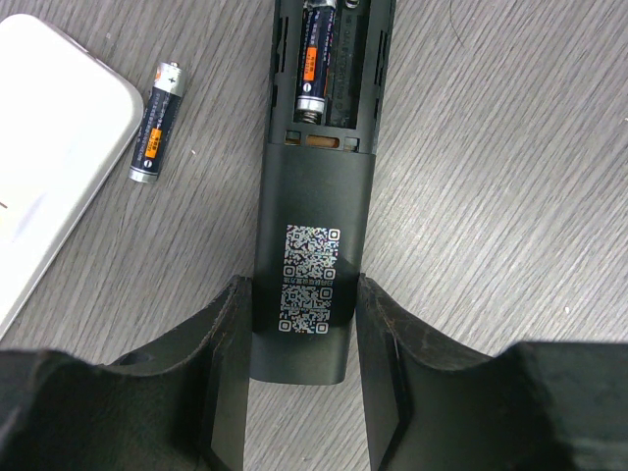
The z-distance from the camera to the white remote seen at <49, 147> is 12.4 cm.
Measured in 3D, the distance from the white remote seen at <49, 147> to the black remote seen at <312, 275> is 9.7 cm.
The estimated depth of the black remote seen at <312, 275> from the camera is 13.8 cm.
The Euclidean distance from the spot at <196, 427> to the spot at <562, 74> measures 16.2 cm.
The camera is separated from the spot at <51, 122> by 12.3 cm.
